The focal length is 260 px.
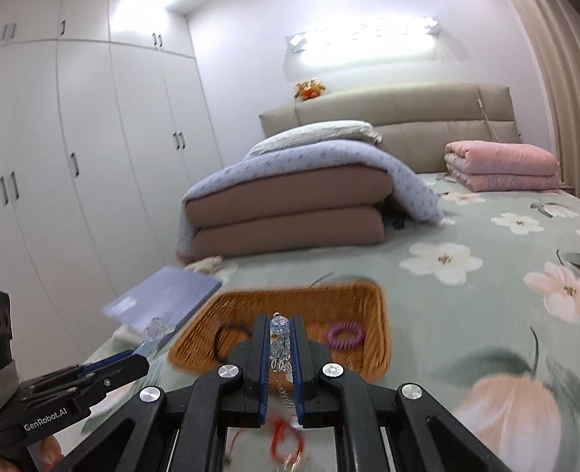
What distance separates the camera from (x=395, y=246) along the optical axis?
2.028ft

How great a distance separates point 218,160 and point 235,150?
17.2 centimetres

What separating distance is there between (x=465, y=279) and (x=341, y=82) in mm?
1707

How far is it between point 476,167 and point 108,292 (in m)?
1.87

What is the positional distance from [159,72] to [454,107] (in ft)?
6.72

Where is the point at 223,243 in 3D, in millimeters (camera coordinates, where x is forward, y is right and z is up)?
(771, -206, -23)

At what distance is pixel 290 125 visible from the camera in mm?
1663

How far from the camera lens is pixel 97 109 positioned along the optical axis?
0.99 meters

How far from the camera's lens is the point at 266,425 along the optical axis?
0.23m

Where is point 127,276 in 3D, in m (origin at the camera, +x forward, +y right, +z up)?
(1.176, -0.879, -0.205)

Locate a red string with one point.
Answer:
(286, 435)

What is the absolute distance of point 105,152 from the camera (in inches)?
42.37

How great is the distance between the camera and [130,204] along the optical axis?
123.8cm

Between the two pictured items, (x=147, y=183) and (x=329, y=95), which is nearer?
(x=147, y=183)

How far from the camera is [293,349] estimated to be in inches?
3.53

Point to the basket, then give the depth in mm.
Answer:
[367, 299], 360 mm

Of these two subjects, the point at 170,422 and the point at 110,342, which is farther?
the point at 110,342

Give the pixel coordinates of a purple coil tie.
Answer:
(345, 333)

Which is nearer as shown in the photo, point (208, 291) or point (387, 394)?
point (387, 394)

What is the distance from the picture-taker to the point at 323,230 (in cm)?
68.3
